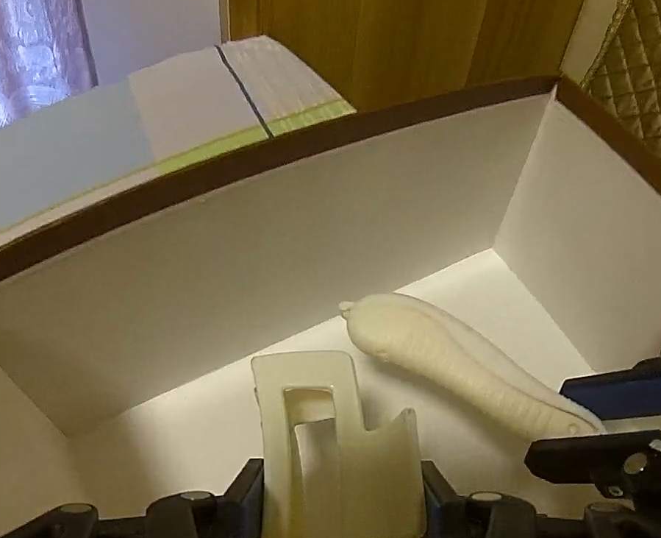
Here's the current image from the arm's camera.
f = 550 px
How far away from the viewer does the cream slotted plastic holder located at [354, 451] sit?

14.3 cm

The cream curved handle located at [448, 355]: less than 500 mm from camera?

Yes

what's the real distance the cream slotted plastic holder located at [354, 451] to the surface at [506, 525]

6.3 cm

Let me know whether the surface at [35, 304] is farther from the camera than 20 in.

No

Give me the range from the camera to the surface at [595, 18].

62.5 cm

